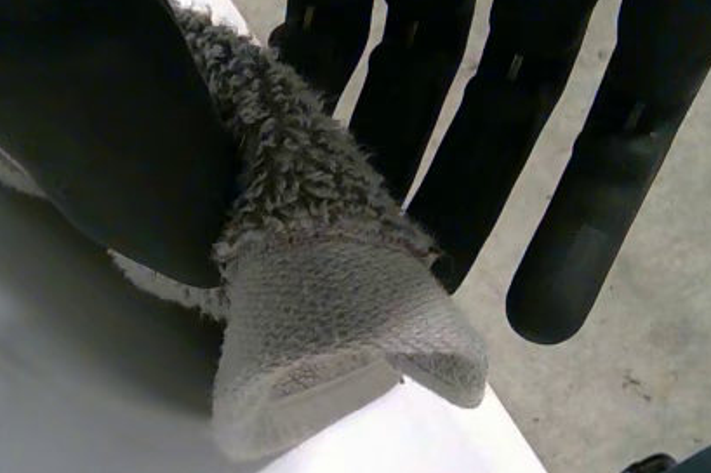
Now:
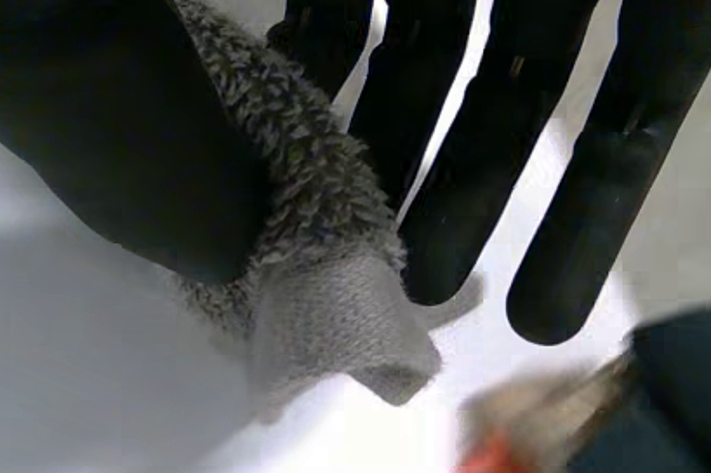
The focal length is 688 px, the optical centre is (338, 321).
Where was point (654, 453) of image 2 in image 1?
out of view
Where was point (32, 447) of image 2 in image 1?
out of view
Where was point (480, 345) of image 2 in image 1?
out of view
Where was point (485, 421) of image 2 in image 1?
out of view
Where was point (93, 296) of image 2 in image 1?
out of view
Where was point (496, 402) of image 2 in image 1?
out of view
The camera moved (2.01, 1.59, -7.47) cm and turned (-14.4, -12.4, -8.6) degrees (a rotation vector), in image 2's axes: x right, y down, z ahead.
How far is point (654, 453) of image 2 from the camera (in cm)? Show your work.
In image 1: out of view, so can't triangulate
Depth by eye ~ 26.7 cm
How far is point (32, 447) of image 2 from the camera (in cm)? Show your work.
In image 1: out of view, so can't triangulate
Depth by eye ~ 19.4 cm
